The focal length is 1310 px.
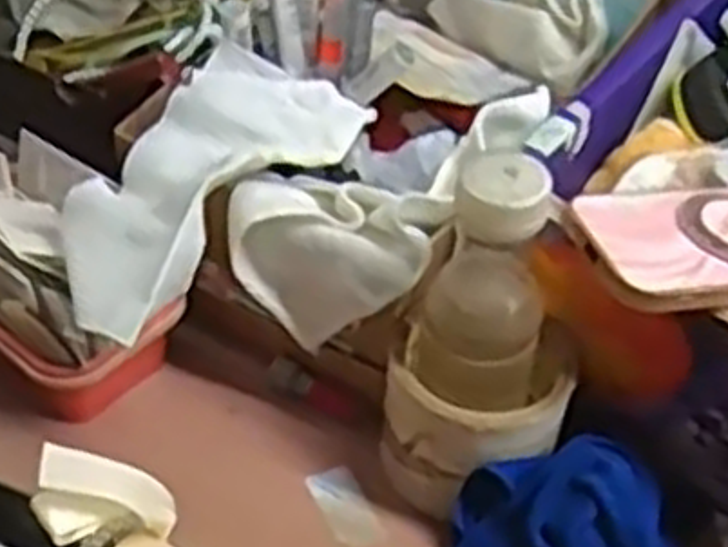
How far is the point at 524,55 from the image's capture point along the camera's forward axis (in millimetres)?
815

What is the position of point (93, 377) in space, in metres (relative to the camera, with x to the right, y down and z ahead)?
(-0.138, 0.053, 0.656)

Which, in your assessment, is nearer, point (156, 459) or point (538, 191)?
point (538, 191)

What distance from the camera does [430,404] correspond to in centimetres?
61.5

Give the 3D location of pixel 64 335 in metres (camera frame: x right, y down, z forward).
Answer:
(-0.150, 0.031, 0.646)

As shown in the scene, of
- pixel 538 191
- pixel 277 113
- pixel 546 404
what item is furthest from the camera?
pixel 277 113

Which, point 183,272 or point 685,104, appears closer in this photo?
point 183,272

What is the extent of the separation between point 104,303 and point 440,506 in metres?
0.199

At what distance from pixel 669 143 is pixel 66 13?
351 mm

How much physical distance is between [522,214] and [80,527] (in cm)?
23.1

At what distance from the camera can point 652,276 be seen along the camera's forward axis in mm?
568

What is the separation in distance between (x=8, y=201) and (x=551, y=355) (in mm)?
304

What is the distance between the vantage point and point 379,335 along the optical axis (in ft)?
2.181

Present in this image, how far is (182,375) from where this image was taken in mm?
719

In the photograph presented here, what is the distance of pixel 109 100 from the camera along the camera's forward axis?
0.712 m

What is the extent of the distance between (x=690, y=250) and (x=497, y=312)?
0.289 ft

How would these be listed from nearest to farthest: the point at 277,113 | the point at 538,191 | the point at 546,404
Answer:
1. the point at 538,191
2. the point at 546,404
3. the point at 277,113

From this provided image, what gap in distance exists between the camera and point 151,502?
0.558 meters

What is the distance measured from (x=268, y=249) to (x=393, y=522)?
153 millimetres

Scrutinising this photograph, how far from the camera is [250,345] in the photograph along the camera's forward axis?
0.715 m

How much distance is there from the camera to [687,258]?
582 millimetres

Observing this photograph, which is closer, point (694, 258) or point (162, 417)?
point (694, 258)

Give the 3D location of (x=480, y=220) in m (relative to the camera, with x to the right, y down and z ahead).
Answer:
(0.050, -0.023, 0.579)
